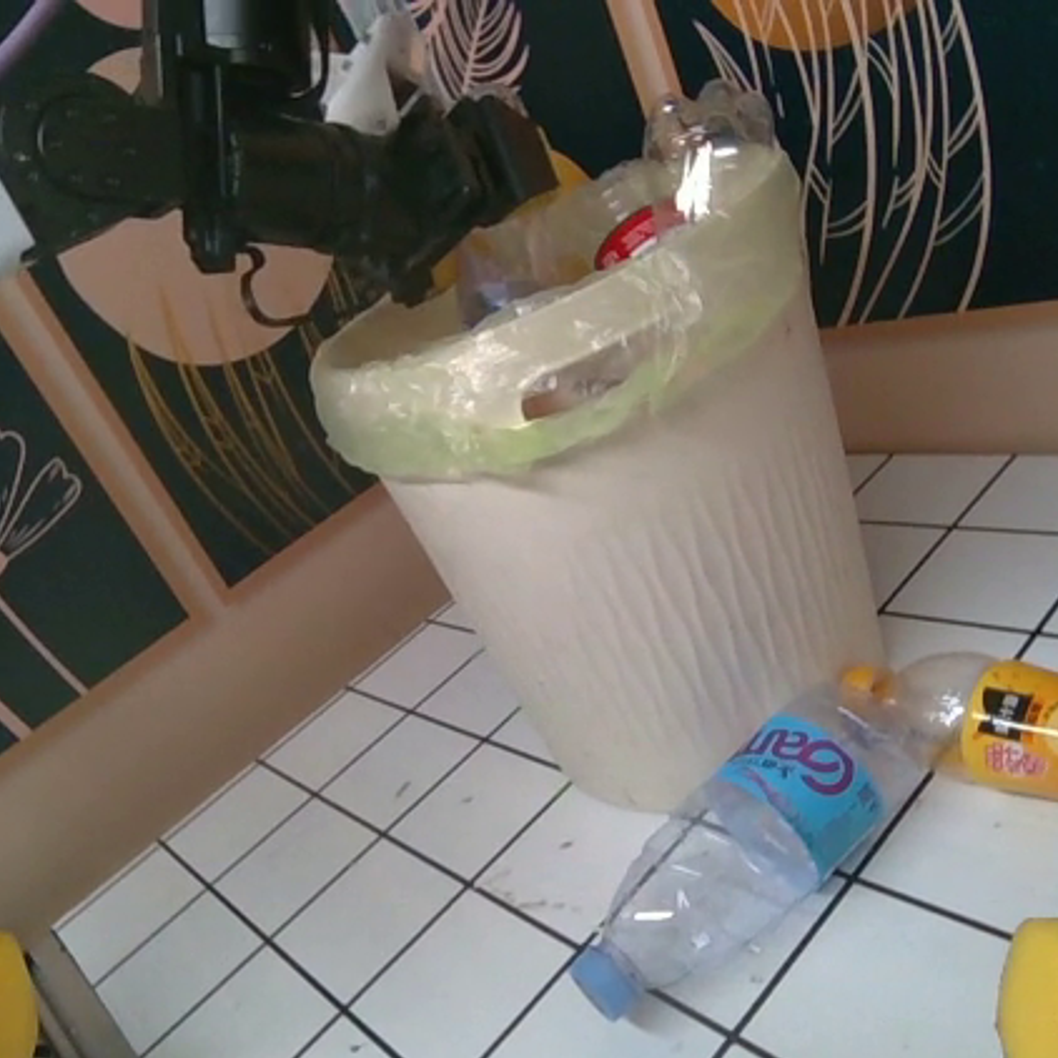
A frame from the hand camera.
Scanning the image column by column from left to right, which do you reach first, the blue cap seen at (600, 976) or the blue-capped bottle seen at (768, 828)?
The blue cap.
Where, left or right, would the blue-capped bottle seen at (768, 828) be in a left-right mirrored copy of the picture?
Left.
